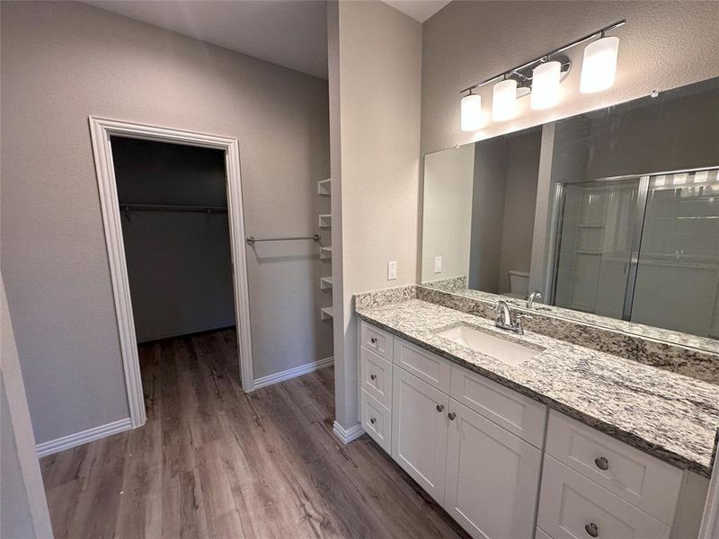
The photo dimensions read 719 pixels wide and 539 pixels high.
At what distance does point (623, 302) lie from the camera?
1.23 meters

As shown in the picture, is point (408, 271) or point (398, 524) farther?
point (408, 271)

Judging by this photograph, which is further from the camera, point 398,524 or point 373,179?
point 373,179

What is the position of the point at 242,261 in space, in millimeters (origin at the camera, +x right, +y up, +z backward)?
(-914, 60, -2303)

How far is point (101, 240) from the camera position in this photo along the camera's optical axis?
1.82m

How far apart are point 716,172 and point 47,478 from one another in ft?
11.0

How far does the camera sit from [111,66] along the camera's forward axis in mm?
1741

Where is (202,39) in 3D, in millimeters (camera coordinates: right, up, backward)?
(-1053, 1541, -1983)

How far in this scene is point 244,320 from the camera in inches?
93.1

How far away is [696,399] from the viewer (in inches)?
35.0

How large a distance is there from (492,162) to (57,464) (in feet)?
10.0

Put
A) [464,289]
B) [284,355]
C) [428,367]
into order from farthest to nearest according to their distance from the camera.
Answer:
[284,355] → [464,289] → [428,367]

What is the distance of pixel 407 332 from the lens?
1417 mm

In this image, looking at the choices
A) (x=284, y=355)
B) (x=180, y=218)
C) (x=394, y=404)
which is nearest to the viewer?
(x=394, y=404)

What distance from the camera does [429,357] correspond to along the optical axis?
52.2 inches

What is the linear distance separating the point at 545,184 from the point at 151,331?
4.03 m

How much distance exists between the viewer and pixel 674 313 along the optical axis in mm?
1100

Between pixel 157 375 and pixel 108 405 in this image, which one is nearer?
pixel 108 405

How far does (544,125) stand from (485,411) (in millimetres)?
1304

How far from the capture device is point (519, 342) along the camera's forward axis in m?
1.35

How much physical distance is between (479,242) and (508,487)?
1.21 meters

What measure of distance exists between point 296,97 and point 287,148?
421 mm

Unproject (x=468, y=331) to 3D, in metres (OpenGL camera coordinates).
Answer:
(0.58, -0.33, -1.58)
